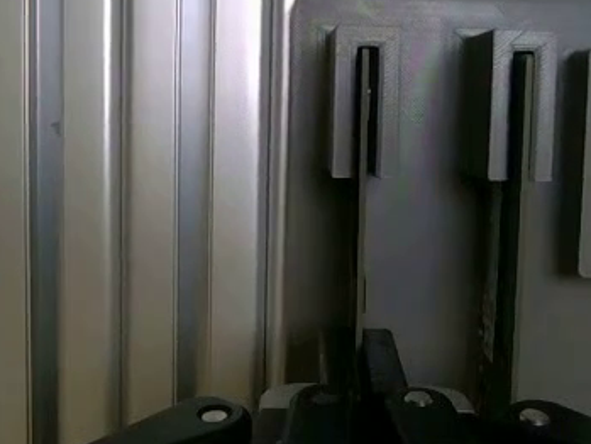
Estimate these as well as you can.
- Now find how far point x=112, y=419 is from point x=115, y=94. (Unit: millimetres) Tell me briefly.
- From point x=115, y=94 to point x=112, y=419 it is 90 millimetres.
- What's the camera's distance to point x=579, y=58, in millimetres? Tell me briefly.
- Point x=579, y=58 appears at a camera distance of 166 millimetres.
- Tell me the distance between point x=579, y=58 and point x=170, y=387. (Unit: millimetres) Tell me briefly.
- The distance separating point x=579, y=58 and point x=170, y=387 is roughly 140 millimetres.
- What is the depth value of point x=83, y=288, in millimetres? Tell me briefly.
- Measured from the camera, point x=83, y=288 is 185 millimetres away.
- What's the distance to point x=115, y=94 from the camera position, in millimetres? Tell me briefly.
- In camera coordinates, point x=115, y=94 has a depth of 178 millimetres.
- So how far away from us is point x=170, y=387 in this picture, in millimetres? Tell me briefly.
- Point x=170, y=387 sits 190 millimetres from the camera.
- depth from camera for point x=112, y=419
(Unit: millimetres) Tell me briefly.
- In camera coordinates, point x=112, y=419 has a depth of 190 millimetres.
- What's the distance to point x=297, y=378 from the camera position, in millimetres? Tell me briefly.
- From the viewpoint of this photo, point x=297, y=378 is 187 millimetres away.
